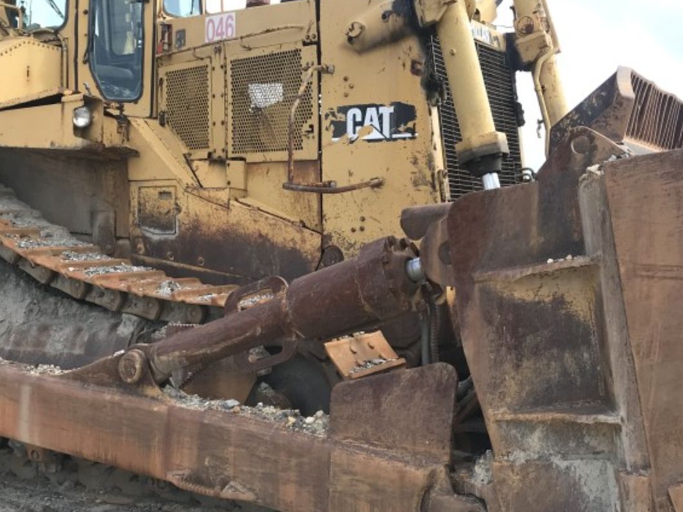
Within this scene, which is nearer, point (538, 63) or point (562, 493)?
point (562, 493)

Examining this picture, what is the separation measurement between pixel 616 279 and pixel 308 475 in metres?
1.49

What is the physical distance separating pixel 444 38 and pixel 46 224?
9.21ft

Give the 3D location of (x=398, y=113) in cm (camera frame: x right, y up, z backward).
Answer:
(31, 77, -530)

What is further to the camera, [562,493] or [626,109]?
[626,109]

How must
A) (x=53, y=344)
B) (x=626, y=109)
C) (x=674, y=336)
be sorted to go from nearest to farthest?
(x=674, y=336) → (x=626, y=109) → (x=53, y=344)

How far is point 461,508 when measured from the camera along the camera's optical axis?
3.34m

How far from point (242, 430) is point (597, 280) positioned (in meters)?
1.68

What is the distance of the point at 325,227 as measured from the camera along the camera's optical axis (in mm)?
5389

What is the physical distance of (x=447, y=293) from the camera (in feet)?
13.2

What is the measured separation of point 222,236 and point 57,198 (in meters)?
1.49

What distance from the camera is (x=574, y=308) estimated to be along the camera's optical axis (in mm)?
3128

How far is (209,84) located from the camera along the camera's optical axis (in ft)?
19.3

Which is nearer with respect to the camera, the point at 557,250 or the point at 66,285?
the point at 557,250

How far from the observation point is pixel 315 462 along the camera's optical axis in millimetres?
3771

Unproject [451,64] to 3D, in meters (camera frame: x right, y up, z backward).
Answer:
(0.59, 1.03, -5.26)

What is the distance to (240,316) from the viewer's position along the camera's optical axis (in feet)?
13.4

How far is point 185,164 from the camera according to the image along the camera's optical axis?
5.94m

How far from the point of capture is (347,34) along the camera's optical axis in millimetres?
5387

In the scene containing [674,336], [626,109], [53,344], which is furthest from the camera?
[53,344]

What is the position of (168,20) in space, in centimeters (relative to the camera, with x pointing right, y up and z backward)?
(-110, 150, -616)

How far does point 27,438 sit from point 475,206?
2818 mm

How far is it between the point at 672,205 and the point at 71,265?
356 centimetres
